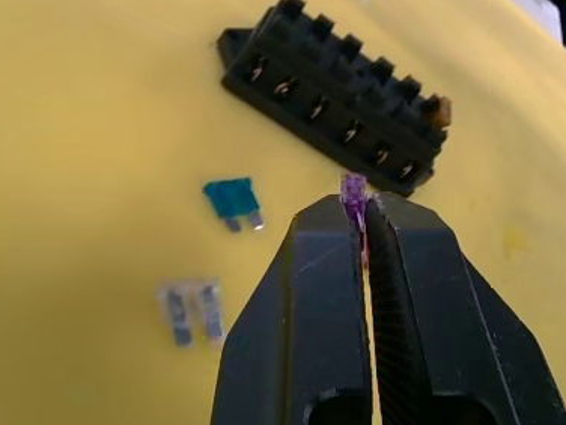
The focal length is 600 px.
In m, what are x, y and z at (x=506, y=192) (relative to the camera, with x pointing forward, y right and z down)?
(0.316, 0.119, -0.011)

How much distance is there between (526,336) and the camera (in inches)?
2.65

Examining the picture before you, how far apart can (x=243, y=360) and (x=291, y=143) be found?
0.615 ft

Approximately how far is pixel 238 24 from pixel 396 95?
85 mm

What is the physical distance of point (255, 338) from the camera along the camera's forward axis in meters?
0.066

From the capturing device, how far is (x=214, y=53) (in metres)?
0.258

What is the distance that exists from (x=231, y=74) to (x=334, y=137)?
49 mm

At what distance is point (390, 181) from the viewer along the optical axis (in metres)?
0.251

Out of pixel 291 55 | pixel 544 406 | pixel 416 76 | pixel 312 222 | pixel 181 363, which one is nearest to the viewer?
pixel 544 406

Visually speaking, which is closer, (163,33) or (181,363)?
(181,363)

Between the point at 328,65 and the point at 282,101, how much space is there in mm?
25

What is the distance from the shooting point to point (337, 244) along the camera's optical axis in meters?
0.074

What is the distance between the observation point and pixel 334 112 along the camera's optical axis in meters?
0.242

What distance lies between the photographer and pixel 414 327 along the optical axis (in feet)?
0.214

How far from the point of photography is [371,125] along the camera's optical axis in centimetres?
24.3

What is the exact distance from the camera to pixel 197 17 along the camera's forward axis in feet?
0.878

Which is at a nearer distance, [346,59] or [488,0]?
[346,59]

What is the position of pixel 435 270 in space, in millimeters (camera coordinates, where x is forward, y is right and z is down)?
(71, 18, 7)

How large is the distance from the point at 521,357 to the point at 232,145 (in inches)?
6.92

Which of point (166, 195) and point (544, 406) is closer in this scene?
point (544, 406)

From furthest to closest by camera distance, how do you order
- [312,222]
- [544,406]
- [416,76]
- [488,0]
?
1. [488,0]
2. [416,76]
3. [312,222]
4. [544,406]

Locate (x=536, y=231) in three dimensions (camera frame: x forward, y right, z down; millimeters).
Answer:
(307, 131, 9)

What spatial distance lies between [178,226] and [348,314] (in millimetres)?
131
